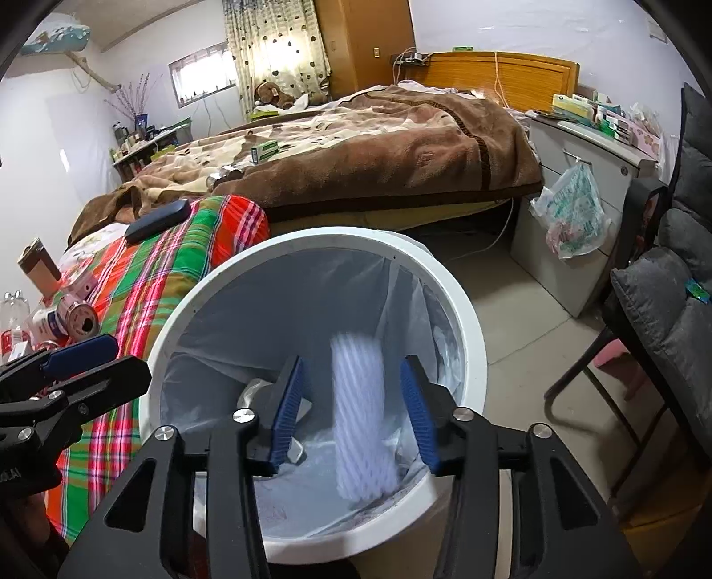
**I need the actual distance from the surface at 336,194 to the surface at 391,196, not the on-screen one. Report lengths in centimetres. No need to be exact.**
14 centimetres.

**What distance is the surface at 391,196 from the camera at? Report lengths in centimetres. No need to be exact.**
66 centimetres.

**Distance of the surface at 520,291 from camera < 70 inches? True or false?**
True.

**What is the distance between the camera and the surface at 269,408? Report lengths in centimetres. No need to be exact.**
8 centimetres.

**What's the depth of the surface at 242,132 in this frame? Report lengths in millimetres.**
1310 millimetres.

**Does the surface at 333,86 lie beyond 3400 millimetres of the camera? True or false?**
False.

